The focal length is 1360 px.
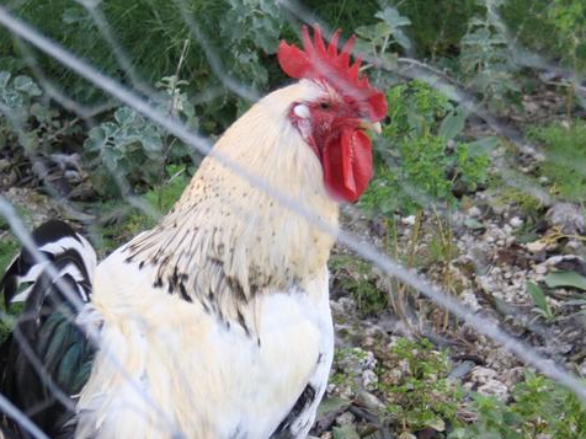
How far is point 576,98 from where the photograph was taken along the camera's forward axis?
403 cm

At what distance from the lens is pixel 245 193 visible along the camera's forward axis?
8.25 feet

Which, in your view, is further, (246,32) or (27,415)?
(246,32)

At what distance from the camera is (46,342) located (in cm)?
228

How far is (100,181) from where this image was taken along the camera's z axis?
3.60m

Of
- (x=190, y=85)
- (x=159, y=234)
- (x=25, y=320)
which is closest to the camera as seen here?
(x=25, y=320)

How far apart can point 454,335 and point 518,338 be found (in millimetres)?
155

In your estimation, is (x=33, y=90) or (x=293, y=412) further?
(x=33, y=90)

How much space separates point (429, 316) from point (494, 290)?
7.8 inches

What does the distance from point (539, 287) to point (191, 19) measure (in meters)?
1.16

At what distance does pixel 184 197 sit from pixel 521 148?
1.56 m

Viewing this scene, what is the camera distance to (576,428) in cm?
242

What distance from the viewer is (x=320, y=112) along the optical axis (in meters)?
2.56

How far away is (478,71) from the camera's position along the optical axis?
3889mm

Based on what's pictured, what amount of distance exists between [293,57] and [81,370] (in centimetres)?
77

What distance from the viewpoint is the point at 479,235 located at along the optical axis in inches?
145

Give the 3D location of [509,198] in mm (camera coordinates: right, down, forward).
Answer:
(593, -58, 3778)

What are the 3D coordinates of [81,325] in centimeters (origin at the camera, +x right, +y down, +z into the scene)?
(-36, 18, 229)

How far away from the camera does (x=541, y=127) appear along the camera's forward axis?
3.95m

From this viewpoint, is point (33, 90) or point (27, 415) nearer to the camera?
point (27, 415)

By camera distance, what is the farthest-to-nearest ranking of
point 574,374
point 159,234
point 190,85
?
point 190,85 → point 574,374 → point 159,234

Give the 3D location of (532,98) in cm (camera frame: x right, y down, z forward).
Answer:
(72, -36, 414)

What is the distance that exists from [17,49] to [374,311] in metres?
1.31
